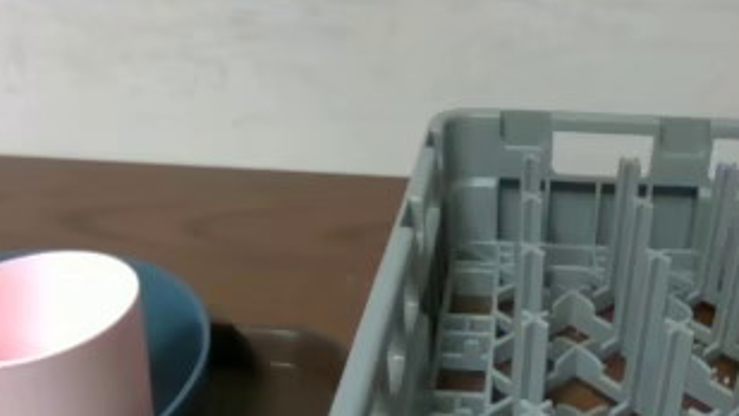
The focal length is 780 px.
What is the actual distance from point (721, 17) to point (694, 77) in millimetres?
43

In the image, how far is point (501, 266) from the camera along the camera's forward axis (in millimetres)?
449

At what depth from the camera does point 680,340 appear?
28.5cm

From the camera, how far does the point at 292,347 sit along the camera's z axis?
405 mm

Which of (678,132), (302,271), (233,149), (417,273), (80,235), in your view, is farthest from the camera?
(233,149)

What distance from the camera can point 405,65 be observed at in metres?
0.584

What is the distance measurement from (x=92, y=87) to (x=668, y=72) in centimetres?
43.7

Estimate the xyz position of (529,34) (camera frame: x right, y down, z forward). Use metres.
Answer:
(0.115, -0.122, 0.553)

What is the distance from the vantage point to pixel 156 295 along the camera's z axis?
39.3 cm

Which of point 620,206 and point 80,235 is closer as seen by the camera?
point 620,206

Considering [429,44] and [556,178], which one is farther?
[429,44]

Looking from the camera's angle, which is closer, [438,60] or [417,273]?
[417,273]

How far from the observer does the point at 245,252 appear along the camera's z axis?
1.712 feet

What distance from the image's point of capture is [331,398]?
0.378 meters

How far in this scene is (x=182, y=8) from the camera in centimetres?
60.6

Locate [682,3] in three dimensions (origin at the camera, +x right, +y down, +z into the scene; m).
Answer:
(0.214, -0.141, 0.520)

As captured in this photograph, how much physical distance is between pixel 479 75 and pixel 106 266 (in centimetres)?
33.4

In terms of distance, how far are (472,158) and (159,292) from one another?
182mm

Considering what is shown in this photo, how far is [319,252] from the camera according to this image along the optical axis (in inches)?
20.36

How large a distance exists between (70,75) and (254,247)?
0.759 feet

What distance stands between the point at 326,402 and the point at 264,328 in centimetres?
5.7

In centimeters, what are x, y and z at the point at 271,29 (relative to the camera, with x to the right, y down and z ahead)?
(-6.8, -12.7, 59.7)

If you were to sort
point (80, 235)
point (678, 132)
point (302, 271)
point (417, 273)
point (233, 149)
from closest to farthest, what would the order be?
point (417, 273) → point (678, 132) → point (302, 271) → point (80, 235) → point (233, 149)
